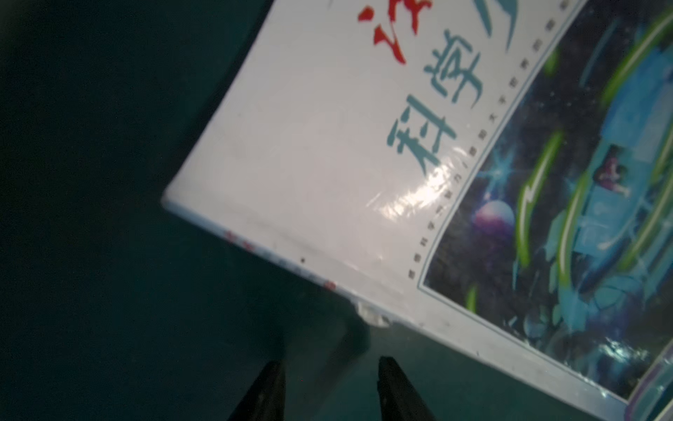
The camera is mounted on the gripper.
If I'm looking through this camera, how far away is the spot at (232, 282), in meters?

0.09

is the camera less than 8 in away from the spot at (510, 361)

Yes

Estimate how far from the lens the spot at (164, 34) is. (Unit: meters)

0.07

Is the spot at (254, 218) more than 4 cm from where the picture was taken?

Yes

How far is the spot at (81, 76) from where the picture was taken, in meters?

0.07

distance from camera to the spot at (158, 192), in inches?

3

